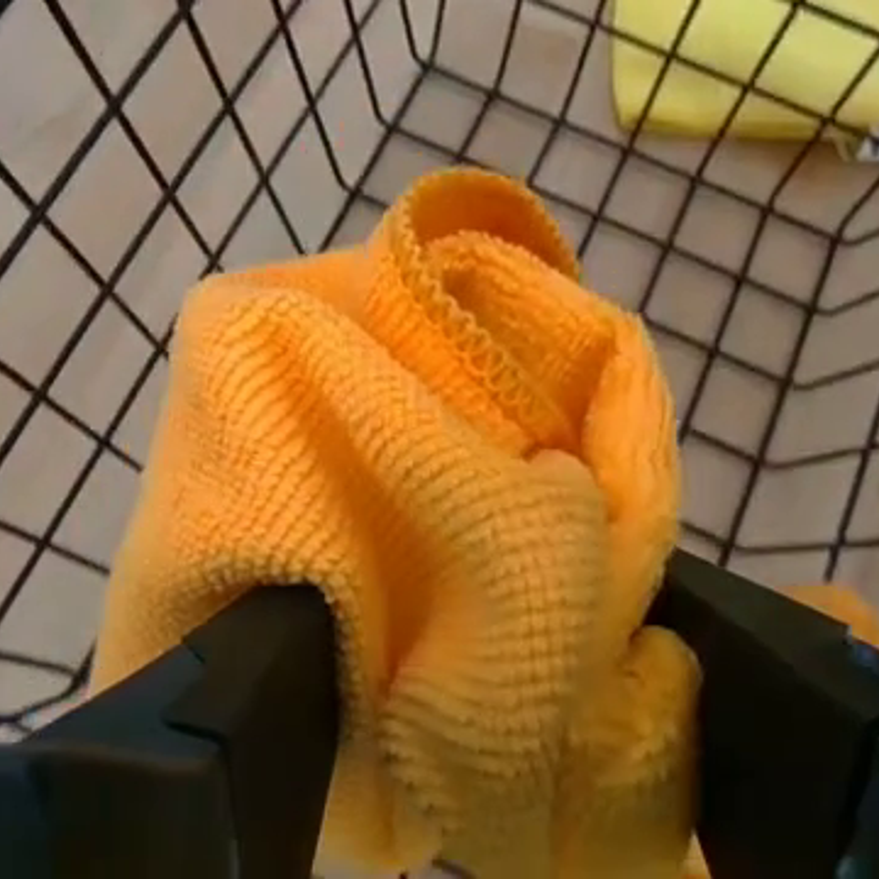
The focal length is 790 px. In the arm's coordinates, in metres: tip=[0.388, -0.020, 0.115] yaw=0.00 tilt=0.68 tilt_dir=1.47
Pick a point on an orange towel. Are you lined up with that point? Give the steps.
Orange towel: pixel (452, 489)
Spot straight below the gripper: (482, 586)
Offset right in the image ≈ -0.008 m
Offset up in the image ≈ 0.005 m
Image right, in the arm's axes = (cos(yaw), sin(yaw)) = (cos(0.00), sin(0.00)) = (1.000, 0.000)
Image up, in the arm's axes = (-sin(yaw), cos(yaw)) = (0.000, 1.000)
Move = offset right · image right + offset up · image up = -0.008 · (1.000, 0.000) + 0.005 · (0.000, 1.000) = (-0.008, 0.005) m
Target = tip + move = (0.388, -0.020) + (-0.008, 0.005) = (0.380, -0.015) m
Distance to move = √((-0.008)² + 0.005²) = 0.009 m
Lined up (within 0.02 m)? 0.009 < 0.02, so yes
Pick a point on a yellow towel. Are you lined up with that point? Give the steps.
Yellow towel: pixel (821, 59)
Spot straight below the gripper: (482, 586)
Offset right in the image ≈ 0.139 m
Offset up in the image ≈ 0.197 m
Image right, in the arm's axes = (cos(yaw), sin(yaw)) = (cos(0.00), sin(0.00)) = (1.000, 0.000)
Image up, in the arm's axes = (-sin(yaw), cos(yaw)) = (0.000, 1.000)
Move = offset right · image right + offset up · image up = 0.139 · (1.000, 0.000) + 0.197 · (0.000, 1.000) = (0.139, 0.197) m
Target = tip + move = (0.388, -0.020) + (0.139, 0.197) = (0.527, 0.177) m
Distance to move = √(0.139² + 0.197²) = 0.241 m
Lined up (within 0.02 m)? 0.241 ≥ 0.02, so no
